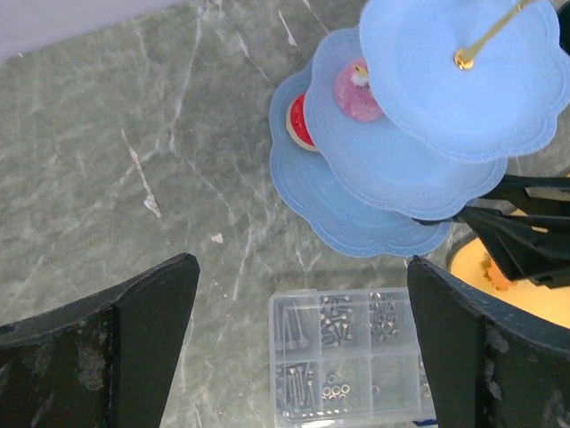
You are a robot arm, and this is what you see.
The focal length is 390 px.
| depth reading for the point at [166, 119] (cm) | 44.0 |
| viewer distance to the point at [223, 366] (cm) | 41.0 |
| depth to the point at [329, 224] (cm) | 42.9 |
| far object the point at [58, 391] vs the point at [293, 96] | point at [293, 96] |
